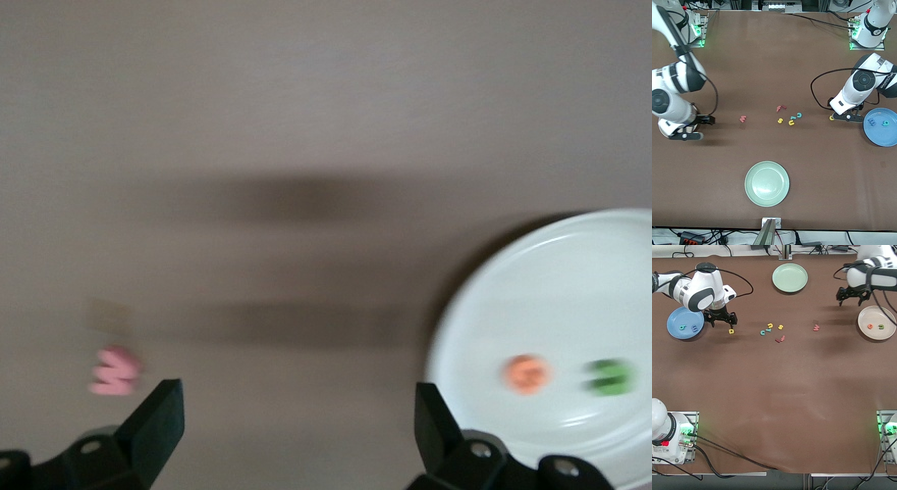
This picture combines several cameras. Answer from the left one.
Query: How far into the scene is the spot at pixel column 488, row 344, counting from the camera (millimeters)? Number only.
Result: 261
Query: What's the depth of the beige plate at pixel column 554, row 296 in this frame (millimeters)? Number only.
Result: 253
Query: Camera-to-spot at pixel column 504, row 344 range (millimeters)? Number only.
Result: 262
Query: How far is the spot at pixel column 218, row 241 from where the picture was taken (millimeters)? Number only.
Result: 252
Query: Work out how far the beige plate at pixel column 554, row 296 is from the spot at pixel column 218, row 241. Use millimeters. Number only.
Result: 219
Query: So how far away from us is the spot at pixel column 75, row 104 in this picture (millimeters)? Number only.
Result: 232
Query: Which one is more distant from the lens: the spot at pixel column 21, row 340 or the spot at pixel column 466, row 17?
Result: spot at pixel column 21, row 340
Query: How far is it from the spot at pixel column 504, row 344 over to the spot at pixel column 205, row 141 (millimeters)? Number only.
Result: 232
